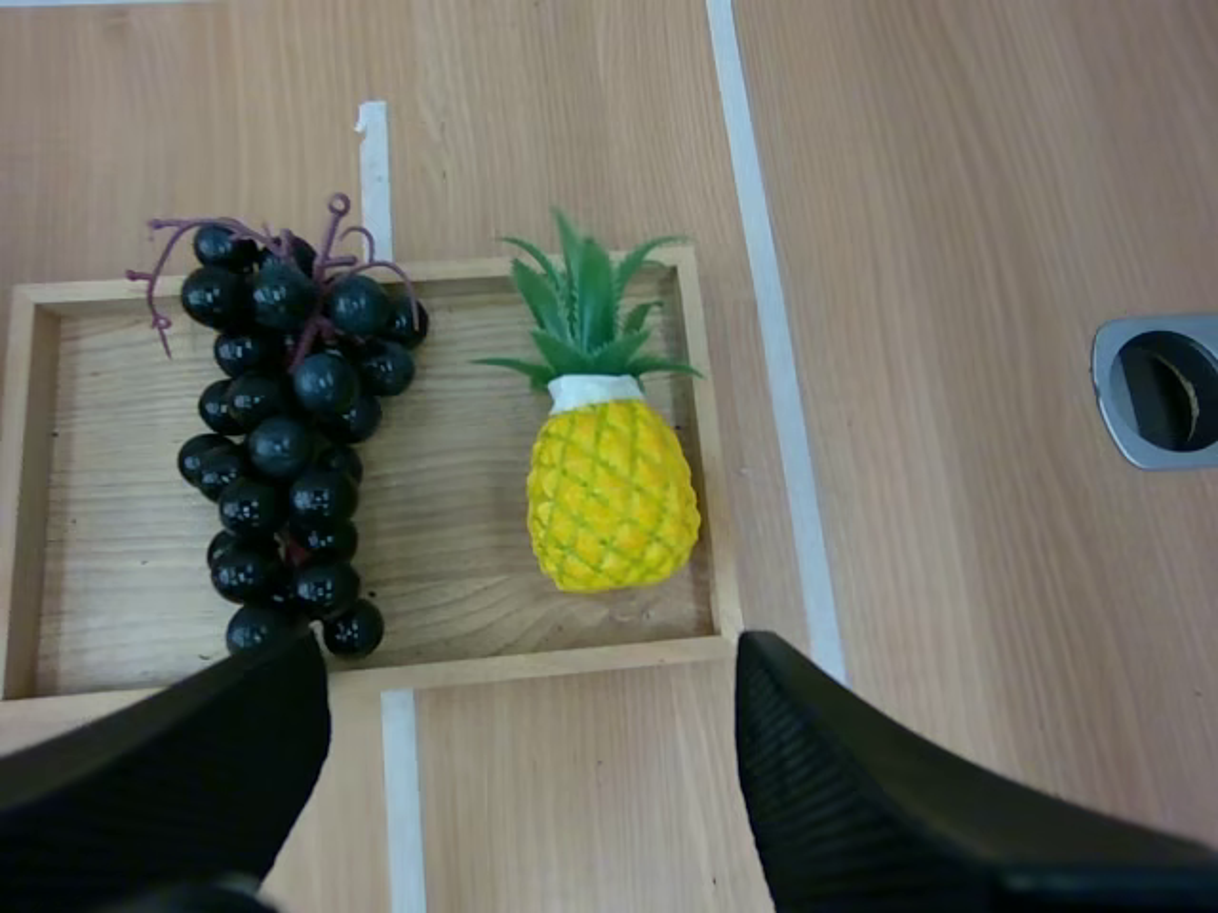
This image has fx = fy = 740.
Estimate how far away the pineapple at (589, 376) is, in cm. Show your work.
Real size: about 12.3 cm
Opposite edges: (567, 220), (619, 587)
Size in pixels = sqrt((619 - 567)^2 + (587 - 220)^2) = 371 px
Depth = focal length * real size / size in pixels = 740 * 12.3 / 371 = 24.5 cm
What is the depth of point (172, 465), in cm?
28.0
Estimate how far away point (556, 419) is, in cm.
24.7
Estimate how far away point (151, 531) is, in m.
0.275
